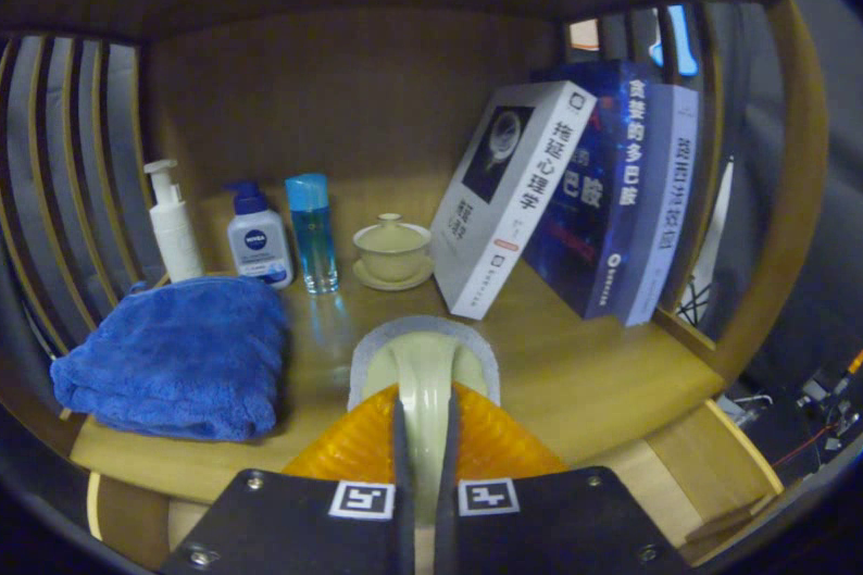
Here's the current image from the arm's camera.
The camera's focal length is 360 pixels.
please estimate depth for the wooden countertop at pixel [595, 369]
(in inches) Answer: Looks like 9.9 inches.
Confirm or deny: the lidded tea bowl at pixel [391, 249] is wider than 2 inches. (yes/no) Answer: Yes
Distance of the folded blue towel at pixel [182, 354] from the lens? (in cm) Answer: The depth is 18.2 centimetres.
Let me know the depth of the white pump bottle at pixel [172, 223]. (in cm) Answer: It's about 30.1 centimetres away.
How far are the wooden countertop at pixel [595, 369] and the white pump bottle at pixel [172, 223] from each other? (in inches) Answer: About 16.9 inches apart.
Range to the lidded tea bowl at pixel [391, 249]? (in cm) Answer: The camera is 34.5 centimetres from the lidded tea bowl at pixel [391, 249].
